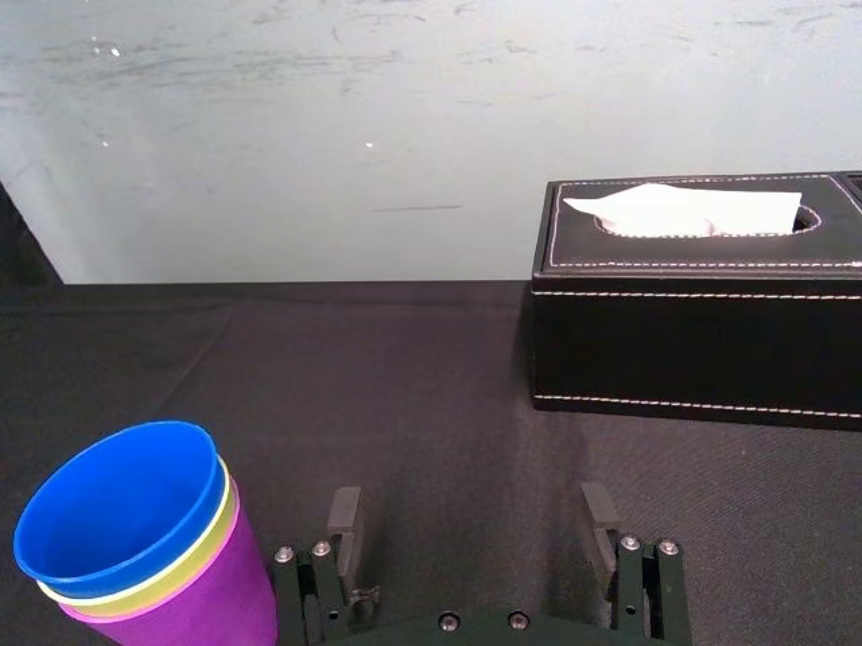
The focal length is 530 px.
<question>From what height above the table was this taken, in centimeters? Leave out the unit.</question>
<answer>23.9</answer>
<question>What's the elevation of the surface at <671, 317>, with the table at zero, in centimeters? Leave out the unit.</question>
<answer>7.1</answer>
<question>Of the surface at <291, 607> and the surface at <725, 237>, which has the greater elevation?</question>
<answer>surface at <291, 607></answer>
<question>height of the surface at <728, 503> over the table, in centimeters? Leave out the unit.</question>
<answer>0.0</answer>
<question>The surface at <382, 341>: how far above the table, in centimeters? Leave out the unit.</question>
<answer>0.0</answer>
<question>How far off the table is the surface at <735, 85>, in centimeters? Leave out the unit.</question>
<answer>7.6</answer>
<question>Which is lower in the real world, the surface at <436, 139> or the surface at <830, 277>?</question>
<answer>surface at <436, 139></answer>
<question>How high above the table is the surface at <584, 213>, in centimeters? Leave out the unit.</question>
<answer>9.6</answer>
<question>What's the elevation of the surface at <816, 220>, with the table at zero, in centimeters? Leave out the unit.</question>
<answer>9.5</answer>
